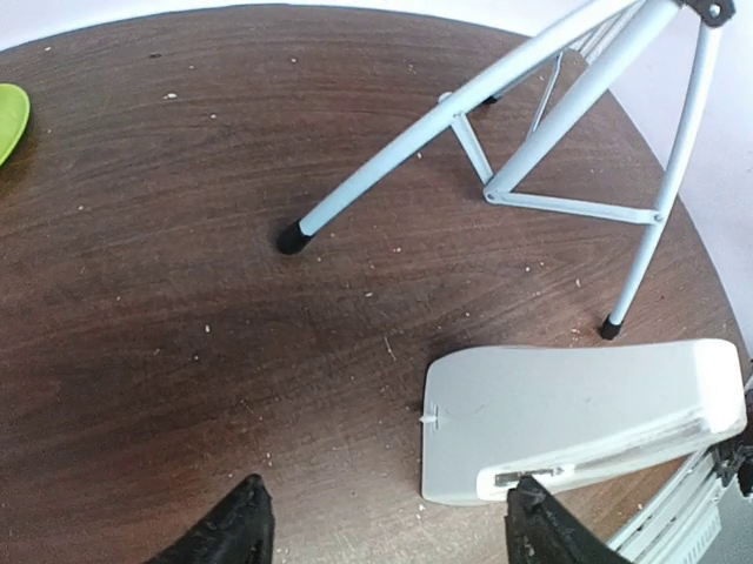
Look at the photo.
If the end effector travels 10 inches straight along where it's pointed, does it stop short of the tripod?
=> nope
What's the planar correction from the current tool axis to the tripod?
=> 6.0 inches to the right, 6.7 inches up
